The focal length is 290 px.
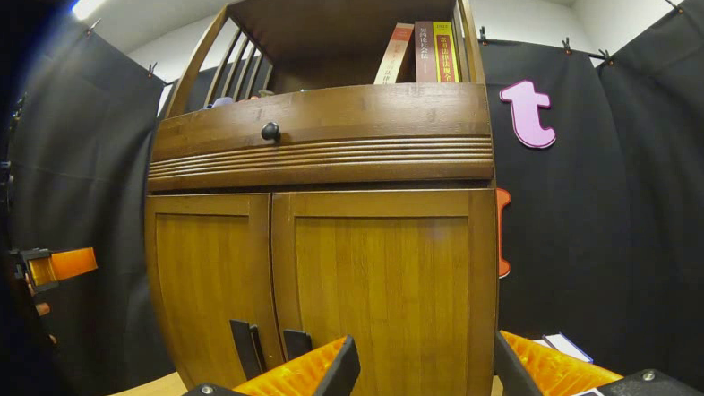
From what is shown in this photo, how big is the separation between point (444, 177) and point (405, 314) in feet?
0.640

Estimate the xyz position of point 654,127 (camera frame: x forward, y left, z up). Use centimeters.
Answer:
(53.6, -102.0, 30.4)

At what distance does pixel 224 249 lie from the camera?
0.390 m

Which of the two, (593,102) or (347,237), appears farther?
(593,102)

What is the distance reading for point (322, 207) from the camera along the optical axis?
13.93 inches

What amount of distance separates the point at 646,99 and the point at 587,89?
27.5 centimetres

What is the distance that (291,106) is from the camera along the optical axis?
0.401 m

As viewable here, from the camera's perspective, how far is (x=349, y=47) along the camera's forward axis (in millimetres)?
821

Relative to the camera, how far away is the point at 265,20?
2.176 feet

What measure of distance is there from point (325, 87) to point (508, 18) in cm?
184.4

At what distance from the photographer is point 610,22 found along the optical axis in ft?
3.378

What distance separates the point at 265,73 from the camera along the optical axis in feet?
2.997

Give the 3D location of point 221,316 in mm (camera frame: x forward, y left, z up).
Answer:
(382, 216, -203)

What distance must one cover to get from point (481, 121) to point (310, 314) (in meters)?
0.363

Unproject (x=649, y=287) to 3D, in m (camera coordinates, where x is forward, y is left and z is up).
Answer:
(0.499, -0.948, -0.341)

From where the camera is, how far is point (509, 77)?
0.896 meters

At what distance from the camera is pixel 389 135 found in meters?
0.352

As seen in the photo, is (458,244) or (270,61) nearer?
(458,244)

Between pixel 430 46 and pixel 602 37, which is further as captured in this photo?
pixel 602 37

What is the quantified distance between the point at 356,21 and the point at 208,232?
0.718 m

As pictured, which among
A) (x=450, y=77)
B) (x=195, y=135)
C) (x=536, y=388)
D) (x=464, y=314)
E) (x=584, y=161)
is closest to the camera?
(x=536, y=388)

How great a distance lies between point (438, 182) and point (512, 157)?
677mm

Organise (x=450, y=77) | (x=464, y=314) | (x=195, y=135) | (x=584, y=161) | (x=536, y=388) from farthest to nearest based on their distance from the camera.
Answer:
(x=584, y=161)
(x=450, y=77)
(x=195, y=135)
(x=464, y=314)
(x=536, y=388)
